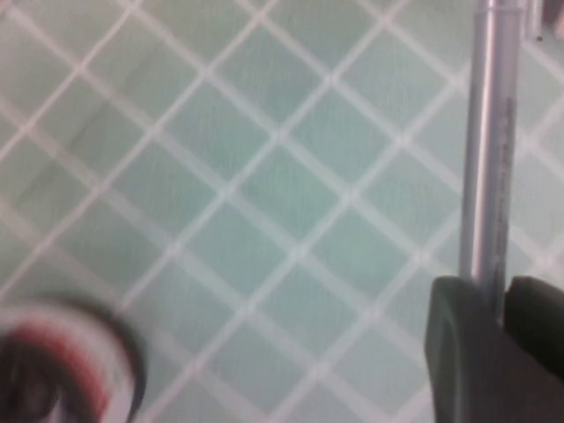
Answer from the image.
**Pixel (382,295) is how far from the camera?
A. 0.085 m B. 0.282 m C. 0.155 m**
B.

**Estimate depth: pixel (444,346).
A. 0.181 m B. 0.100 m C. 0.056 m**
B.

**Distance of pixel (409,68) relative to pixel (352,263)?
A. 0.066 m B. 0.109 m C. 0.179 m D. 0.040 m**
B.

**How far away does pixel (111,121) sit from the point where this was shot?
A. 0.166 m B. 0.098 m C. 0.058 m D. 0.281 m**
D.

